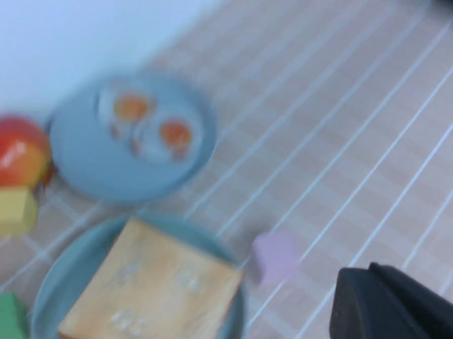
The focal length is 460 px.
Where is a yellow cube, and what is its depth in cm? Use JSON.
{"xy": [11, 211], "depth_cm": 43.6}
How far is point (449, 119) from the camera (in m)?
0.57
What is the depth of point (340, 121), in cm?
57.7
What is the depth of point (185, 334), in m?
0.37
